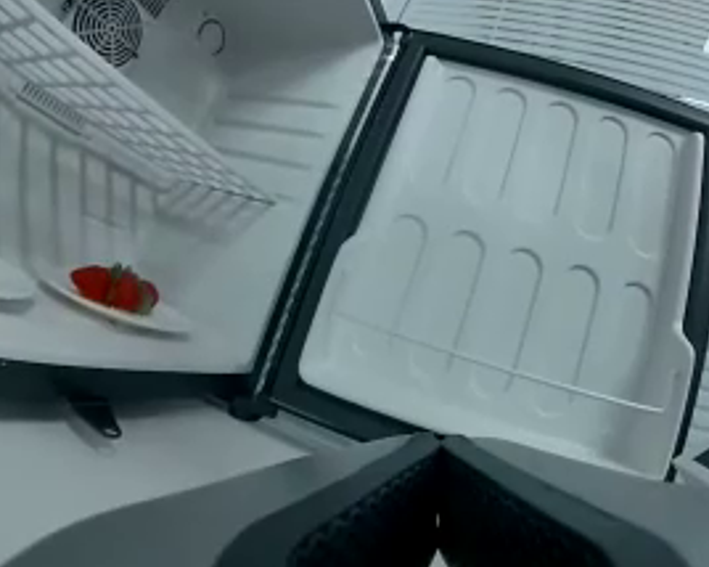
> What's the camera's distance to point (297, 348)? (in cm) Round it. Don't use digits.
Thirty-nine centimetres.
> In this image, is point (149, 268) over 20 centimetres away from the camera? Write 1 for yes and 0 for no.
1
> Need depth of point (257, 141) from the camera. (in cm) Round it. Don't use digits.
Forty-six centimetres.
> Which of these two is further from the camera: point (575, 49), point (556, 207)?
Point (575, 49).
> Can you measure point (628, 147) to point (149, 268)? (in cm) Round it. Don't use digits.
Fifty-seven centimetres.
